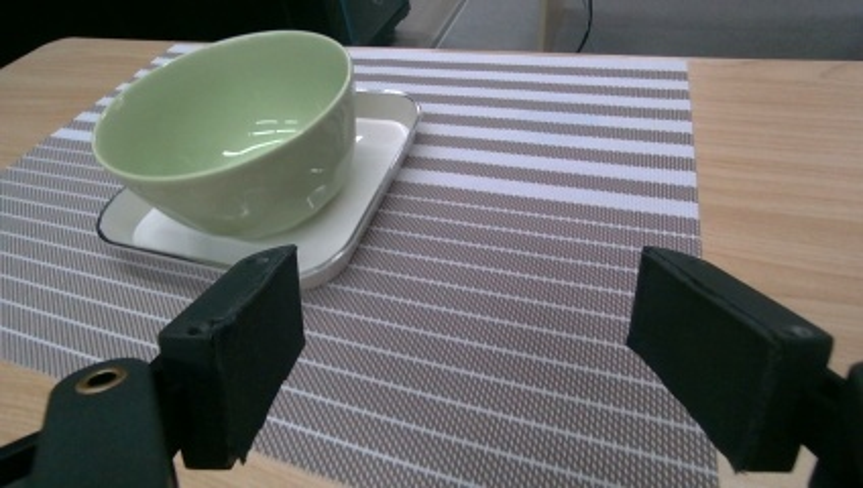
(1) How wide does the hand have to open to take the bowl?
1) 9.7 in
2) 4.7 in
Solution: 2)
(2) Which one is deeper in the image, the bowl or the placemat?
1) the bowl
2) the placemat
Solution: 1)
